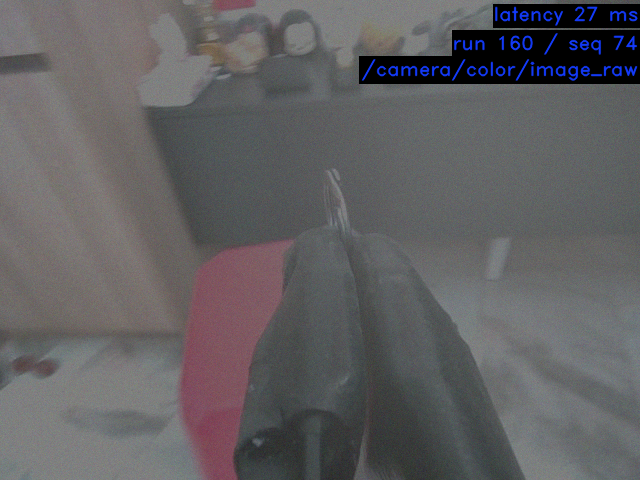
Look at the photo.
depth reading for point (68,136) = 64.5 cm
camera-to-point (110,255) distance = 81.7 cm
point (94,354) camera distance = 104.5 cm
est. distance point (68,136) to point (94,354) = 63.8 cm
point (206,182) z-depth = 88.9 cm
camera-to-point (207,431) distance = 43.0 cm
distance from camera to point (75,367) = 101.9 cm
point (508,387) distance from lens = 88.4 cm
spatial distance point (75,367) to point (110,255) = 40.3 cm
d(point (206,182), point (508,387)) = 79.9 cm
